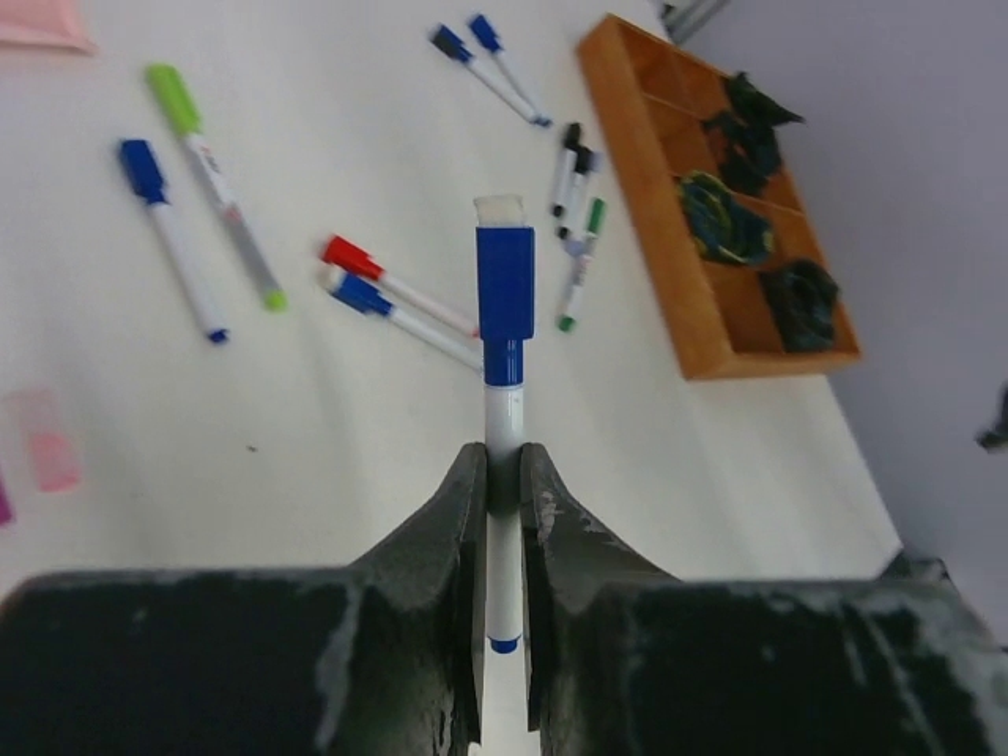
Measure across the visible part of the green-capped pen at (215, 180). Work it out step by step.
True size ~ 14.1 cm
Endpoints: (157, 63), (279, 308)
Apparent size = sqrt((279 - 157)**2 + (308 - 63)**2) = 274 px
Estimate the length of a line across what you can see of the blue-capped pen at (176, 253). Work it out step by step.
True size ~ 10.4 cm
Endpoints: (129, 140), (214, 341)
Apparent size = sqrt((214 - 129)**2 + (341 - 140)**2) = 218 px
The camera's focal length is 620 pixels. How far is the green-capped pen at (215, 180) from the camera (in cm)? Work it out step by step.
Depth = focal length * true size / apparent size = 620 * 14.1 / 274 = 31.9 cm
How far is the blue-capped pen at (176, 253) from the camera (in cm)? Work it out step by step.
Depth = focal length * true size / apparent size = 620 * 10.4 / 218 = 29.6 cm
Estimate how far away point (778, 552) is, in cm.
51.3
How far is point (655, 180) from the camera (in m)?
0.527
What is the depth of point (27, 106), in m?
0.274
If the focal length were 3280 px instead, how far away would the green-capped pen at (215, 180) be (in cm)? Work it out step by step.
Depth = focal length * true size / apparent size = 3280 * 14.1 / 274 = 168.8 cm
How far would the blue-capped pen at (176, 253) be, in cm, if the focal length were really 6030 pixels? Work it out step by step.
Depth = focal length * true size / apparent size = 6030 * 10.4 / 218 = 287.7 cm
